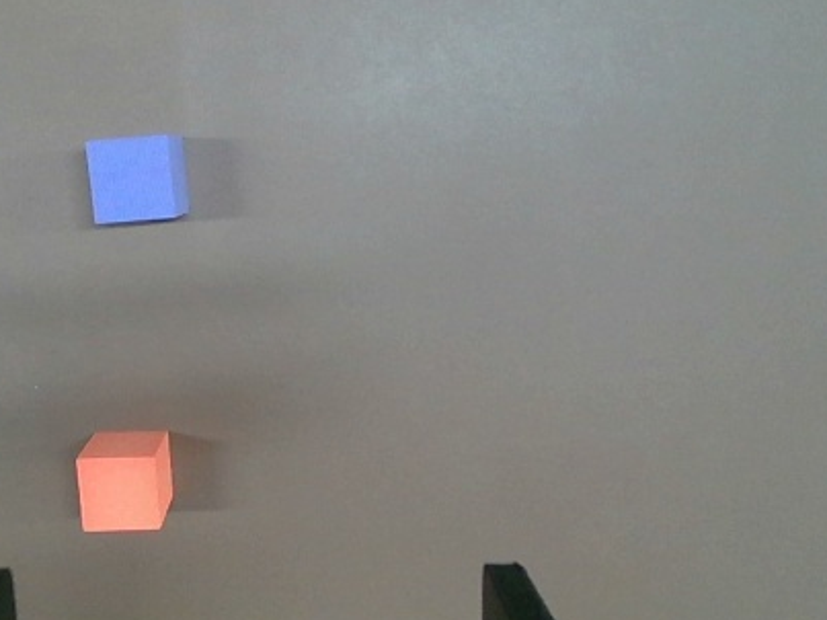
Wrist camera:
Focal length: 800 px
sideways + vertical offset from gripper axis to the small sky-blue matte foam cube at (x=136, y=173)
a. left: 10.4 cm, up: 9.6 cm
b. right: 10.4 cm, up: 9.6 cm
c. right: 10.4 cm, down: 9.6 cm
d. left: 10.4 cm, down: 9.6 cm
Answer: a. left: 10.4 cm, up: 9.6 cm
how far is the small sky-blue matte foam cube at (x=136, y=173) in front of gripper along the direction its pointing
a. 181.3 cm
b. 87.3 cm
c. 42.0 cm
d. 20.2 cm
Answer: c. 42.0 cm
